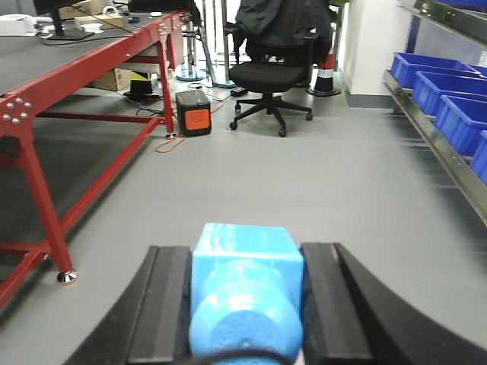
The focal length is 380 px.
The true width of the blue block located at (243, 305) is 3 centimeters.
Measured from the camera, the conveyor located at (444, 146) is 179 centimeters away.
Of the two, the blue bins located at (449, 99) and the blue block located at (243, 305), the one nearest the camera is the blue block.
